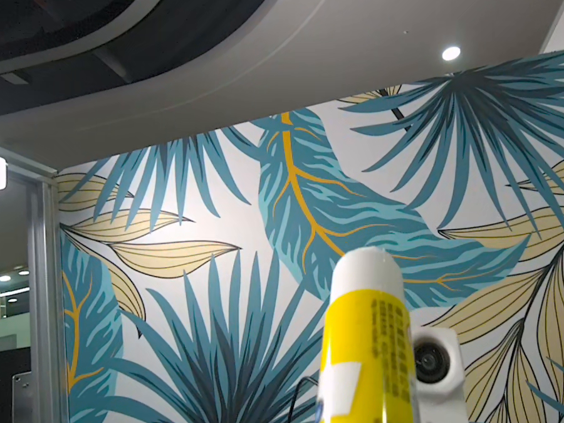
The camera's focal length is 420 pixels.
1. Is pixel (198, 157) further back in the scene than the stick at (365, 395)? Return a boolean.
True
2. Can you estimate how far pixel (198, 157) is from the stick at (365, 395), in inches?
26.8 in
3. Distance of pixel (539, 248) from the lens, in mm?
583 mm
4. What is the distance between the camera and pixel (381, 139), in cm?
66.4 cm
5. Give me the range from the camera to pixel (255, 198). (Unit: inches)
27.6 in
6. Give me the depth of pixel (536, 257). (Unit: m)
0.581 m
